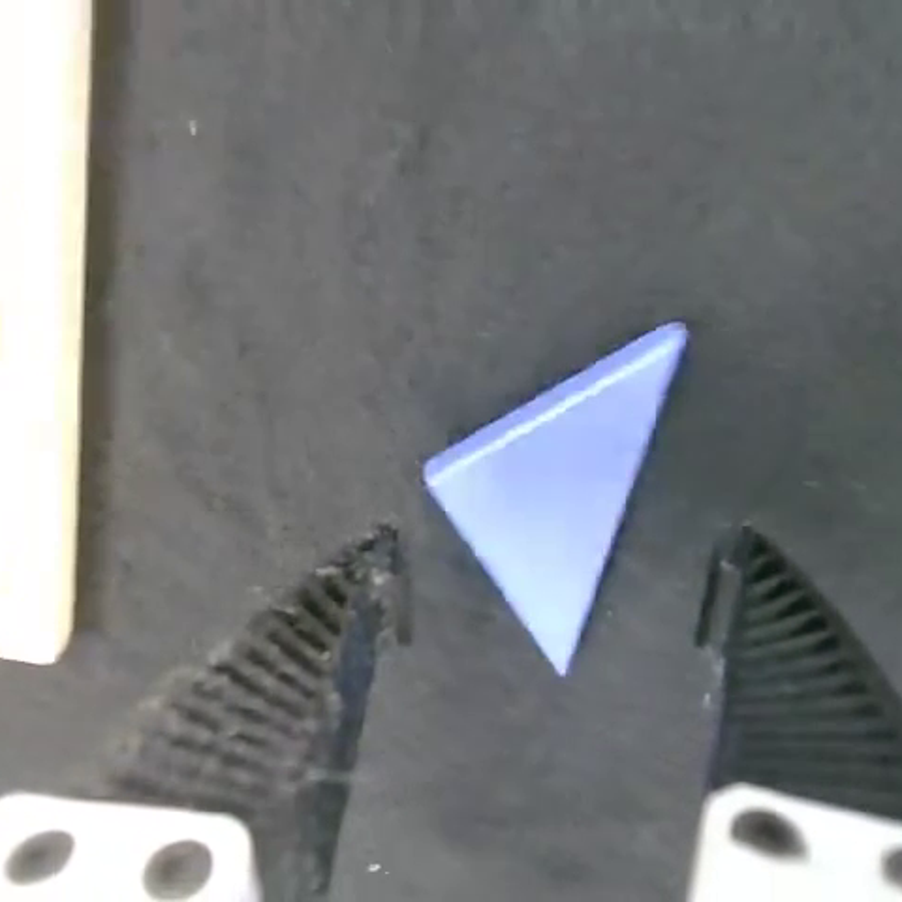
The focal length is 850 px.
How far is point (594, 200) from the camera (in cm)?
13.3
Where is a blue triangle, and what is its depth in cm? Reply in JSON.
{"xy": [562, 480], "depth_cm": 14.7}
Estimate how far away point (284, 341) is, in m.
0.14
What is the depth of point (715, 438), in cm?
14.8
